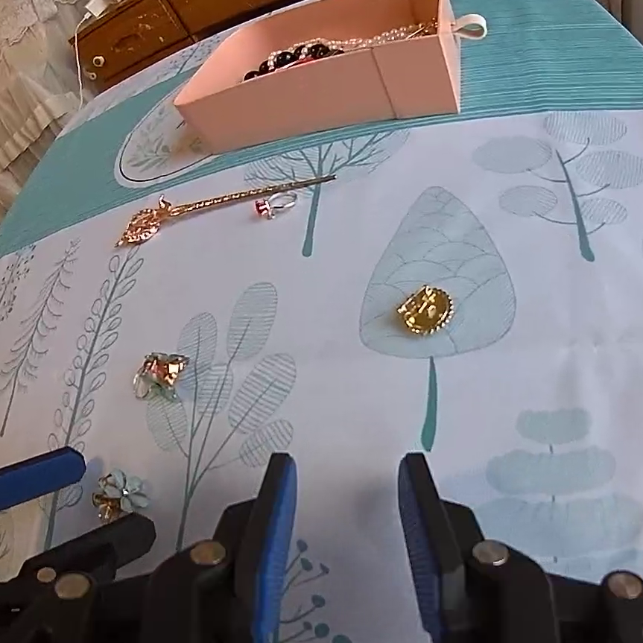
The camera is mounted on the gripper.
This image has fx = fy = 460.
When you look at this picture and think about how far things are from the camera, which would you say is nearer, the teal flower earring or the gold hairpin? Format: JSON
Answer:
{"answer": "teal flower earring"}
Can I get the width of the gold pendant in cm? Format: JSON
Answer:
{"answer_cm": 2.0}
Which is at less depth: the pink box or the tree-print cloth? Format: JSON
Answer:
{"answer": "tree-print cloth"}
